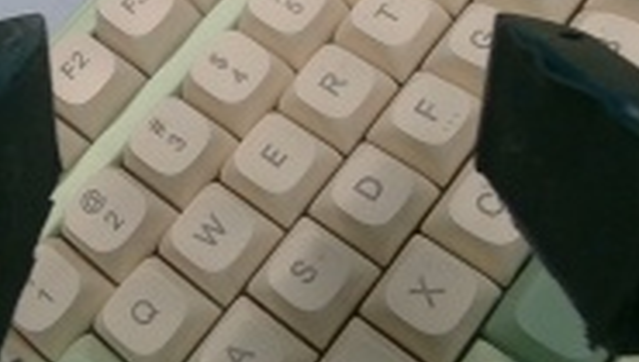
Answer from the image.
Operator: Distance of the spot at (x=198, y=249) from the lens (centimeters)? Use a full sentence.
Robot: Looking through the camera, the spot at (x=198, y=249) is about 13.9 centimeters away.
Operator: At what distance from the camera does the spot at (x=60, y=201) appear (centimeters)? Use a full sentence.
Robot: The depth of the spot at (x=60, y=201) is 15.1 centimeters.
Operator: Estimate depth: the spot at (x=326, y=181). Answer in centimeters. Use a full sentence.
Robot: The camera is separated from the spot at (x=326, y=181) by 14.6 centimeters.
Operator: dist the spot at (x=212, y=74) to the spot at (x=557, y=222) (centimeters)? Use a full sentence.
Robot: Between the spot at (x=212, y=74) and the spot at (x=557, y=222), the distance is 7.9 centimeters.
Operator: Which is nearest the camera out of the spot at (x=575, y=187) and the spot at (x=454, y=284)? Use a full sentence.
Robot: Out of the spot at (x=575, y=187) and the spot at (x=454, y=284), closest to the camera is the spot at (x=575, y=187).
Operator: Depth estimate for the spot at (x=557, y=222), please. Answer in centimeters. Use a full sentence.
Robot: The spot at (x=557, y=222) sits 9.3 centimeters from the camera.
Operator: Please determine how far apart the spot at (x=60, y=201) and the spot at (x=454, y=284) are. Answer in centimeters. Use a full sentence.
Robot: Measured point to point, the spot at (x=60, y=201) and the spot at (x=454, y=284) are 7.9 centimeters apart.
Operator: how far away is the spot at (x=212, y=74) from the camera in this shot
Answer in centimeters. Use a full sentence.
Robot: The z-distance from the camera to the spot at (x=212, y=74) is 14.9 centimeters.
